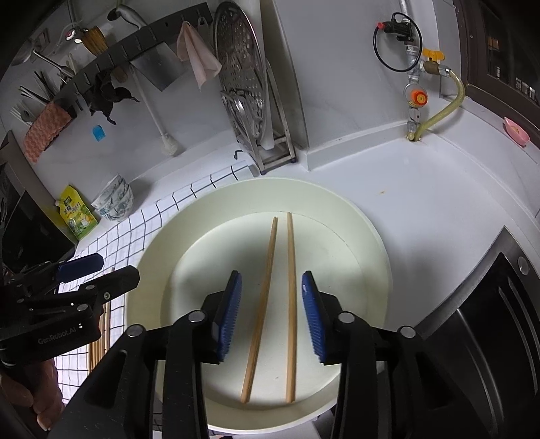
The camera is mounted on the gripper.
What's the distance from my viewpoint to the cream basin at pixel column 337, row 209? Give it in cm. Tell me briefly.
23.4 centimetres, roughly.
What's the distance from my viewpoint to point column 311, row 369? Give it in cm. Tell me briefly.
16.4 centimetres, roughly.
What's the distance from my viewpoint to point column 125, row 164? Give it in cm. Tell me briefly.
48.0 centimetres, roughly.
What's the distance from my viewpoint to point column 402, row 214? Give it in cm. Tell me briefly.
27.5 centimetres, roughly.
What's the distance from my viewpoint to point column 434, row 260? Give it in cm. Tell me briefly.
21.5 centimetres, roughly.
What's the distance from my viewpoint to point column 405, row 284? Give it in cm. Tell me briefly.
21.1 centimetres, roughly.
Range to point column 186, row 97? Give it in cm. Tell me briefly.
I'd estimate 42.9 centimetres.
